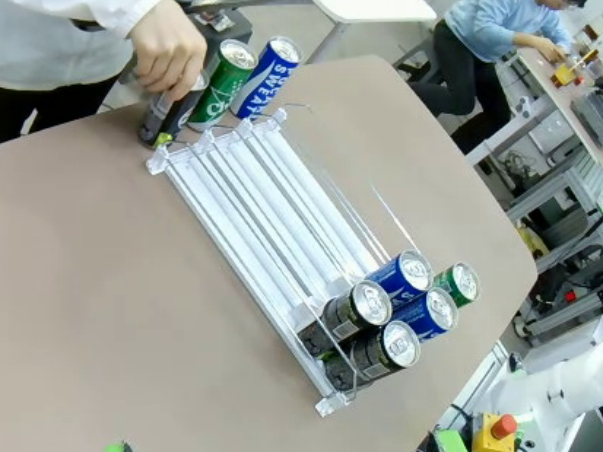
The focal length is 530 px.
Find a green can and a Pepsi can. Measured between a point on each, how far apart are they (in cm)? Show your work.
Green can: at (457, 280), depth: about 61.0 cm
Pepsi can: at (432, 315), depth: about 56.4 cm
Difference across the image: about 6.5 cm
Depth difference = 61.0 - 56.4 = 4.6 cm
Straight-line distance = sqrt(difference across the image^2 + depth difference^2) = sqrt(6.5^2 + 4.6^2) = 8.0 cm
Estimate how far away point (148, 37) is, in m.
0.506
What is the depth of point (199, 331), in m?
0.587
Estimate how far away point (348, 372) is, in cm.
59.7
